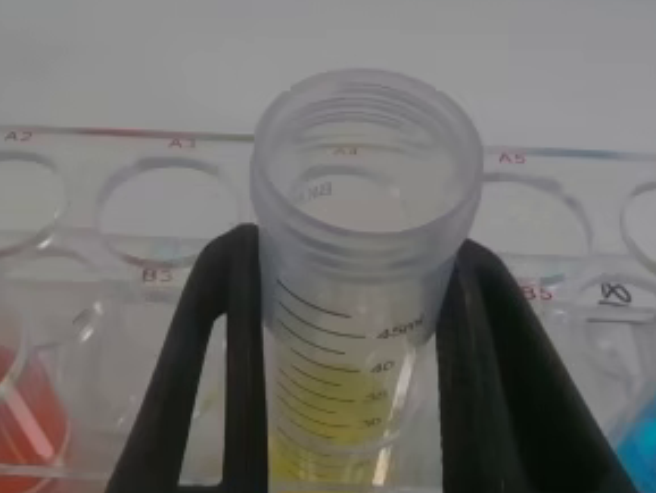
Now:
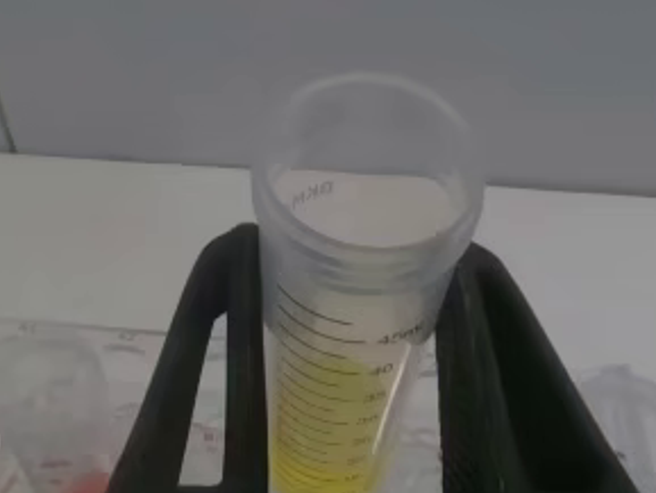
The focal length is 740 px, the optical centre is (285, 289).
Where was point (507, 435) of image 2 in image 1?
on the gripper
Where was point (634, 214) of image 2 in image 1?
out of view
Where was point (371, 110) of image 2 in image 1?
moved
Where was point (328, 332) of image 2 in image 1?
moved
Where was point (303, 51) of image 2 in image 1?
out of view
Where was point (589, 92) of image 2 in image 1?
out of view
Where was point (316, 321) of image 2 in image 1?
moved
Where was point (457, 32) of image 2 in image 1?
out of view
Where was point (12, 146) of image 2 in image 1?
out of view
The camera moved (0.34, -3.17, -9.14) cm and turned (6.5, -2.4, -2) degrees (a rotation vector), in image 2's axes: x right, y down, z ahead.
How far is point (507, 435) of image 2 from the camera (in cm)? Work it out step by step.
Same point in image 1: it moves with the camera, so can't triangulate
Estimated depth ≈ 8.6 cm
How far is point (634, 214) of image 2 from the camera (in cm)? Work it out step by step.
Same point in image 1: out of view, so can't triangulate
Estimated depth ≈ 40.9 cm
